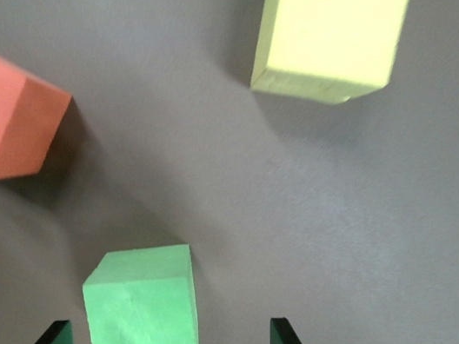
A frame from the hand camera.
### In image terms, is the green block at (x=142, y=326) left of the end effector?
Yes.

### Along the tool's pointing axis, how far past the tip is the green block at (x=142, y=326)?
0.021 m.

